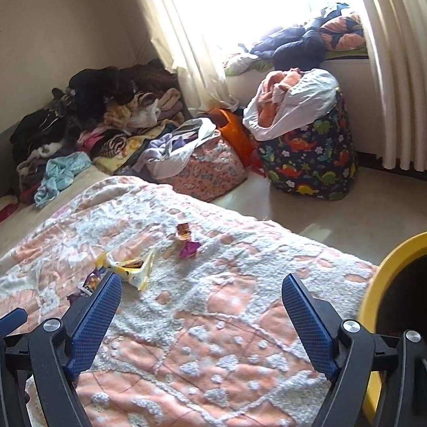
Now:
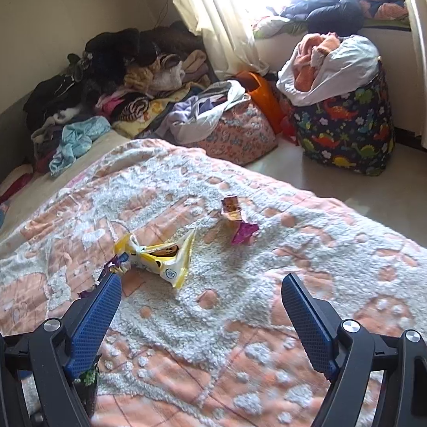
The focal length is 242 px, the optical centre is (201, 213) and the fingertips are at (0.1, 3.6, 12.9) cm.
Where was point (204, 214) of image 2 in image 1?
[163, 237]
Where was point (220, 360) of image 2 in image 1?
[170, 339]
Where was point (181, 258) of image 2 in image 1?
[144, 269]
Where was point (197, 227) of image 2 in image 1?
[157, 246]
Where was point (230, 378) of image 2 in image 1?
[177, 351]
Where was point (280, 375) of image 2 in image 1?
[212, 347]
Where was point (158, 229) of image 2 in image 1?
[129, 250]
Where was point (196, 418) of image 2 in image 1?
[153, 383]
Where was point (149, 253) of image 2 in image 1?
[121, 266]
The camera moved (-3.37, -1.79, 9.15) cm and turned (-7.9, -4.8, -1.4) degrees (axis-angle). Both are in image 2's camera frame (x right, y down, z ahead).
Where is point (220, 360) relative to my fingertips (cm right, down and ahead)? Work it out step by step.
In image 1: (170, 339)
Lens distortion: too large to triangulate
Depth by eye ≈ 18.0 cm
Right of the camera ≈ 1.6 cm
Down from the camera ≈ 12.7 cm
From the fingertips = (right, down, depth) - fingertips = (1.6, 12.7, 18.0) - (0.1, 3.6, 12.9) = (1.5, 9.1, 5.1) cm
Would closing now pinch that exact spot? no
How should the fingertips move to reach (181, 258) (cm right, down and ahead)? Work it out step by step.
In image 1: (144, 269)
Lens distortion: too large to triangulate
Depth by eye ≈ 26.4 cm
Right of the camera = (x - centre x) * depth / focal length = (181 - 201) * 26.4 / 242 = -2.2 cm
Down from the camera = (y - centre y) * depth / focal length = (258 - 213) * 26.4 / 242 = 4.9 cm
From the fingertips = (right, down, depth) - fingertips = (-2.2, 4.9, 26.4) - (0.1, 3.6, 12.9) = (-2.3, 1.3, 13.5) cm
Would closing now pinch that exact spot? no
